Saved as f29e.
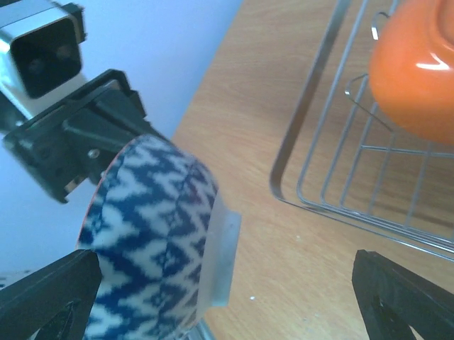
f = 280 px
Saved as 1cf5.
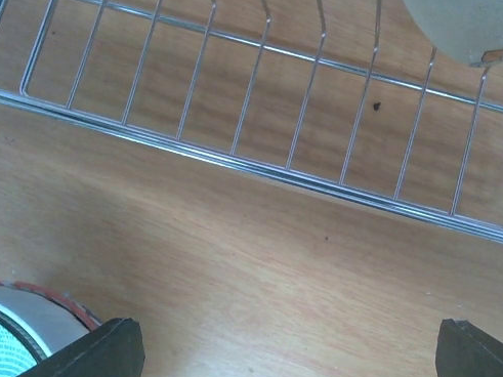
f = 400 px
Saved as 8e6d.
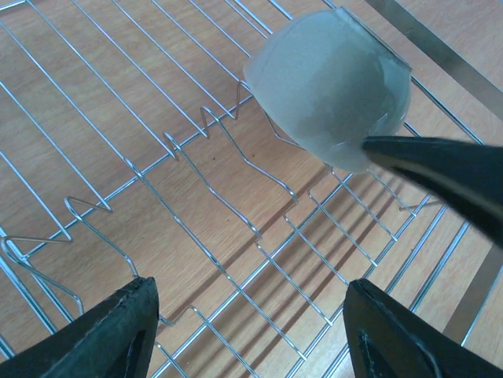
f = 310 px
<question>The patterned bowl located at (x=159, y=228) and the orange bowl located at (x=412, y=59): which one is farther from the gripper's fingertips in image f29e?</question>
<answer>orange bowl</answer>
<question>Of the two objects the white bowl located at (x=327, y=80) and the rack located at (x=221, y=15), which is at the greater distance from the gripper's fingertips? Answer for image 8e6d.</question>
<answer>rack</answer>
